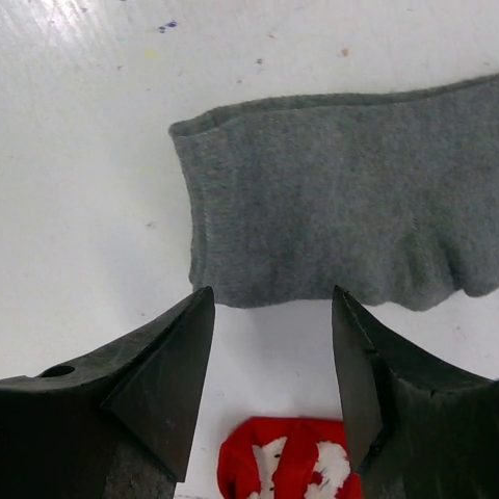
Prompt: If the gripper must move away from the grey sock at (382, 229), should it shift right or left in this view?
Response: left

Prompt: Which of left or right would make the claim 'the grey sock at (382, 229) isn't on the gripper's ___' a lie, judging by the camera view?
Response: right

